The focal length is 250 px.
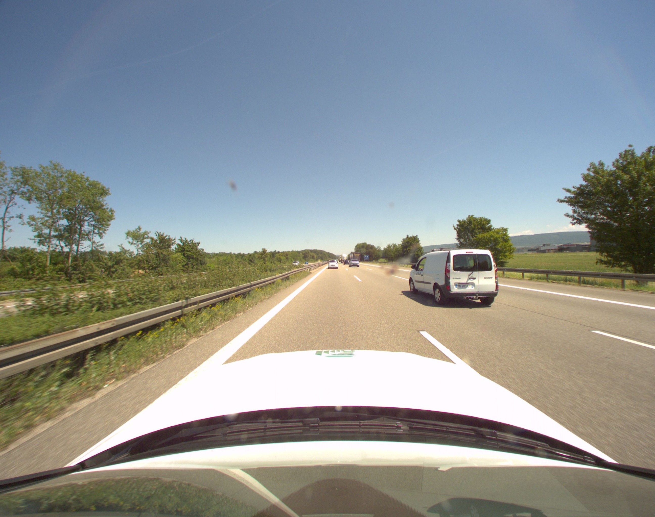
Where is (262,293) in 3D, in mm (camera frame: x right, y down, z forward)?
(-2964, 1520, 10451)

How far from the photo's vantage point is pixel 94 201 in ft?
82.0

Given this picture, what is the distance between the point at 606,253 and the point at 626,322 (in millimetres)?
15957

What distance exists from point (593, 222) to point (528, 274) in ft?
17.3

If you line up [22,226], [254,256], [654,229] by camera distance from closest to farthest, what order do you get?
[654,229] → [22,226] → [254,256]

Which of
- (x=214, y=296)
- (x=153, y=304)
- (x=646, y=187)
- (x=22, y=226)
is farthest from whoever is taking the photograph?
(x=22, y=226)

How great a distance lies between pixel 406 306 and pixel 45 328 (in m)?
7.80

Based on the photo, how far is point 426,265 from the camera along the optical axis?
30.4 feet

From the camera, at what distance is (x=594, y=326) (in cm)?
532

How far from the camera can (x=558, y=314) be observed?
256 inches

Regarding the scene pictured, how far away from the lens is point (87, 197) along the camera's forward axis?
78.5 feet

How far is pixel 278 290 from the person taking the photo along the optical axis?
12.3 m

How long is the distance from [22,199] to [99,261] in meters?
10.6

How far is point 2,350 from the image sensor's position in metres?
2.78

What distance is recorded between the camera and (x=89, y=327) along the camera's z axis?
3.23m

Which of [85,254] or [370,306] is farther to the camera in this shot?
[85,254]

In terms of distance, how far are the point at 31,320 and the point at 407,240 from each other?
60.7 metres

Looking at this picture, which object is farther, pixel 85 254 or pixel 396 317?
pixel 85 254

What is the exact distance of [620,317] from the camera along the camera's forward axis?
595 centimetres

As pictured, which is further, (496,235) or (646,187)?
(496,235)

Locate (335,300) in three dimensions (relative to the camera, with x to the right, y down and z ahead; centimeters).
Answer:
(13, 160, 907)

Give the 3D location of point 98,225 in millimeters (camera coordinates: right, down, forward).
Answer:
(-25243, -3404, 26524)

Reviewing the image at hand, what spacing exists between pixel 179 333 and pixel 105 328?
5.06 feet
